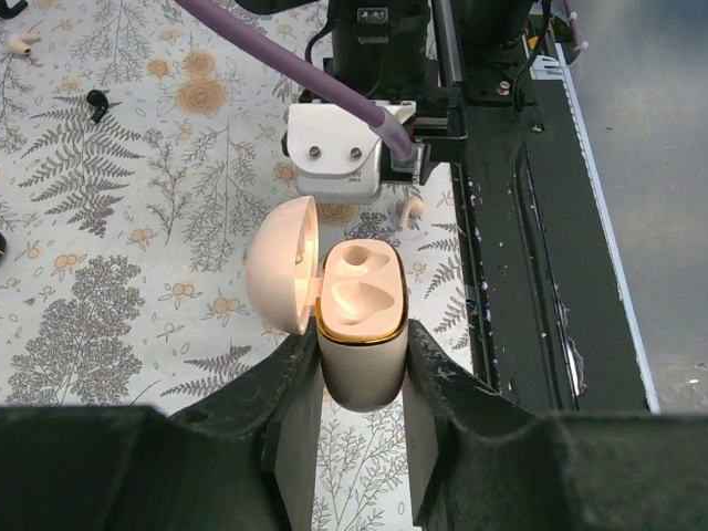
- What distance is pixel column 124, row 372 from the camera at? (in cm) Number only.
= 35.0
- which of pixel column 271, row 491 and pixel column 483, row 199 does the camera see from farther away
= pixel column 483, row 199
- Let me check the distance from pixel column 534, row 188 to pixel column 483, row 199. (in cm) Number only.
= 5.1
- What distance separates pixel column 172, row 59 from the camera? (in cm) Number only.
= 47.4
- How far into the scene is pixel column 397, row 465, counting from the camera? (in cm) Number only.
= 33.6
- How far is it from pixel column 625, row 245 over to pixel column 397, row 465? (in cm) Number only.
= 27.9
